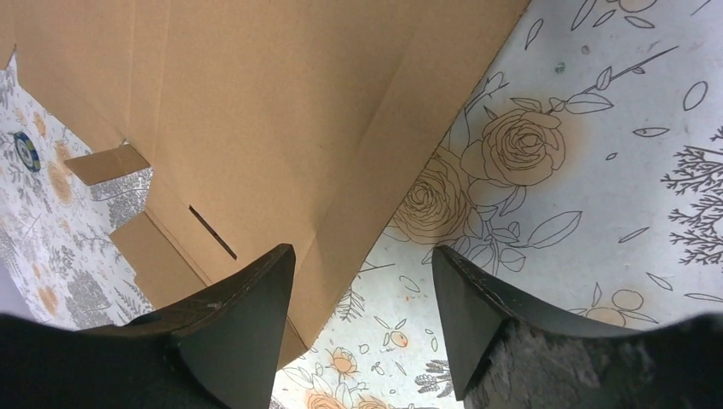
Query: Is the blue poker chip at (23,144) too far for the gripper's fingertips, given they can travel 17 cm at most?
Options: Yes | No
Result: Yes
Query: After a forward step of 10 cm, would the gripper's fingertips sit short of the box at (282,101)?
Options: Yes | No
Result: No
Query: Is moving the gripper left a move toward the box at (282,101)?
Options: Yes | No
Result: Yes
